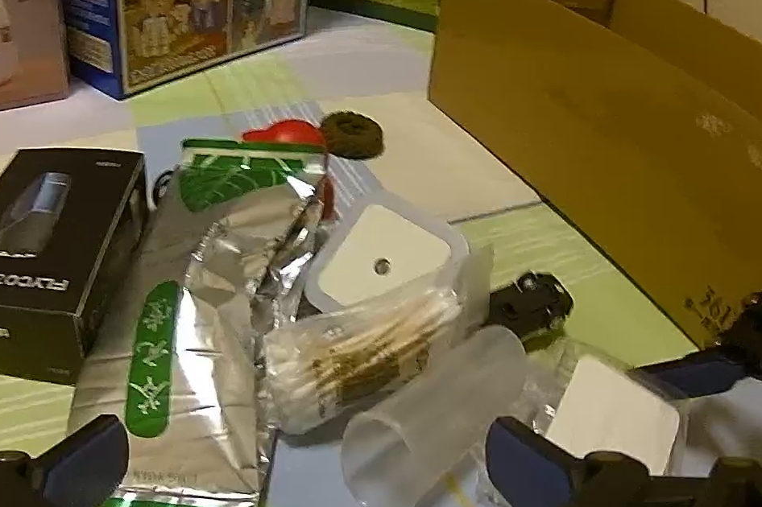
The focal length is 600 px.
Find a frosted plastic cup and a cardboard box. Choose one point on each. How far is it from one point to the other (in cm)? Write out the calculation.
Frosted plastic cup: pixel (398, 448), depth ≈ 19.5 cm
Cardboard box: pixel (725, 175), depth ≈ 24.1 cm
Offset across the image ≈ 20.5 cm
Depth offset = 24.1 - 19.5 = 4.6 cm
Total distance = √(offset across the image² + depth offset²) = √(20.5² + 4.6²) = 21.0 cm
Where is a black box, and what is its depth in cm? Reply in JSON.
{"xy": [22, 288], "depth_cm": 23.2}
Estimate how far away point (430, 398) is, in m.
0.195
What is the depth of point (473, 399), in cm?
20.2
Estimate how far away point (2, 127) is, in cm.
41.4
